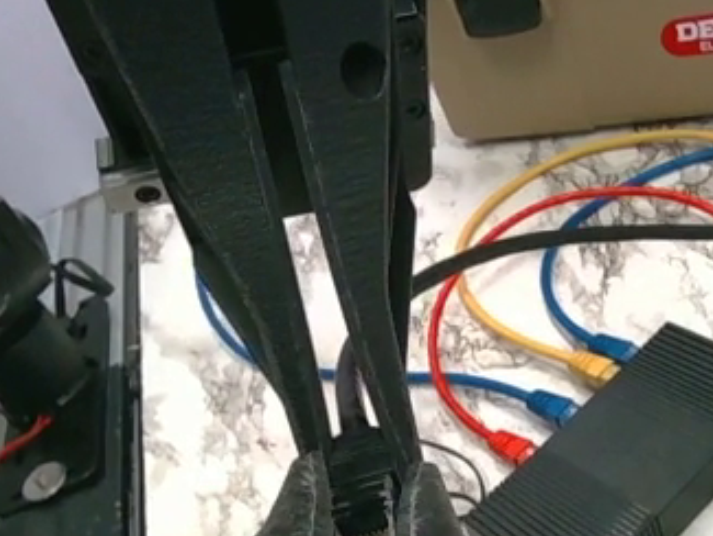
**Question:** Estimate the distance between the camera and pixel (156, 475). (Unit: m)
**Answer:** 0.500

**Question:** How far does pixel (608, 425) sit from pixel (200, 207)? (Unit: m)
**Answer:** 0.268

**Question:** Is pixel (44, 198) in front of pixel (608, 425), as seen from the camera? (Y/N)
**Answer:** N

**Question:** I need to know: is pixel (152, 190) nearer the camera than pixel (474, 75) is? (Y/N)
**Answer:** Y

